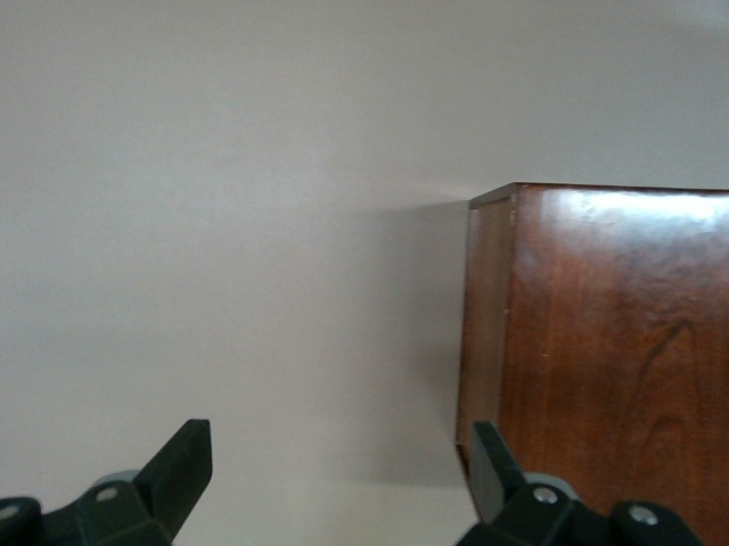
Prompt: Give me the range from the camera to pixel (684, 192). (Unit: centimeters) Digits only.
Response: 37.6

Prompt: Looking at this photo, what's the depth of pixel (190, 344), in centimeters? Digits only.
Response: 62.5

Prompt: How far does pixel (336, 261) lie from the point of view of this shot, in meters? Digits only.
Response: 0.605

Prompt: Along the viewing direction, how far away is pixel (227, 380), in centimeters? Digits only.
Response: 62.7

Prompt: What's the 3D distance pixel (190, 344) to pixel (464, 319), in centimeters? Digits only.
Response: 38.4

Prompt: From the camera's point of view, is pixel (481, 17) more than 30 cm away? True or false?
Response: true

